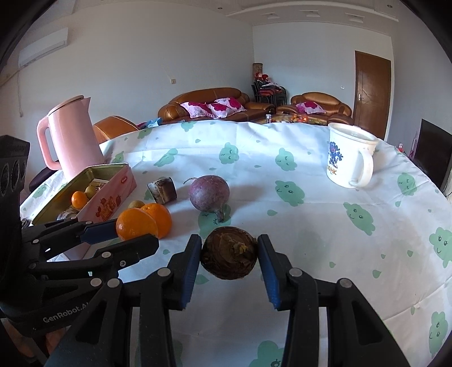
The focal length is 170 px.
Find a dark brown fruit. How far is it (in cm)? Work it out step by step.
Location: (229, 249)
Endpoints: (204, 243), (255, 263)
Size in the image = sqrt((255 - 204)^2 + (263 - 243)^2) = 55 px
Physical size: about 3.7 cm
Depth = focal length * physical size / size in the image = 170 * 3.7 / 55 = 11.4 cm
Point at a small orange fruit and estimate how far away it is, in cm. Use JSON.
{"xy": [159, 212], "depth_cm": 18.9}
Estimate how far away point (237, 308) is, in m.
0.12
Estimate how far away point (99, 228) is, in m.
0.12
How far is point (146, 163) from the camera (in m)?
0.39
